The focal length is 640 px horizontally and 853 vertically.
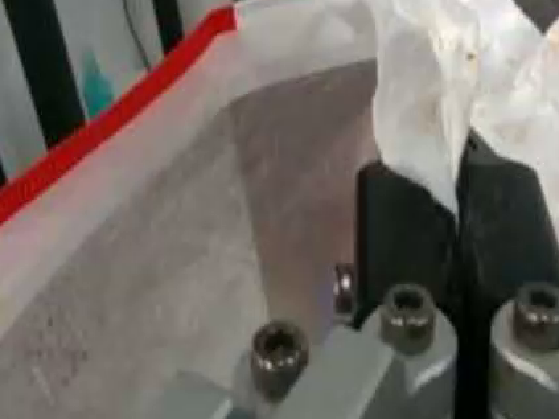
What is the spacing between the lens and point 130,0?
1.33 meters

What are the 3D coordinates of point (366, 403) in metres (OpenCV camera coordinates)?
(0.011, 0.017, 0.078)

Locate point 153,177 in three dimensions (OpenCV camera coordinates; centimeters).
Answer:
(-4.2, -0.9, 22.9)

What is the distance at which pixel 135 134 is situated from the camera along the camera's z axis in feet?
0.72

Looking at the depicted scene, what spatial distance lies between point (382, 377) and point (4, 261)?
0.483 ft

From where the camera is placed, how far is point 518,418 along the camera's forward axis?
0.09 m

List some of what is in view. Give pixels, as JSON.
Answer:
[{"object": "crumpled tissue", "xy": [461, 53]}]

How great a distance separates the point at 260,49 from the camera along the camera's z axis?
0.790 feet

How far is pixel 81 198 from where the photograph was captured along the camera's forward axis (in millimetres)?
211

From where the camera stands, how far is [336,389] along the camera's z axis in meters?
0.08

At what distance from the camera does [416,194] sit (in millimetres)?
124

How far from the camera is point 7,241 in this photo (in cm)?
19.6
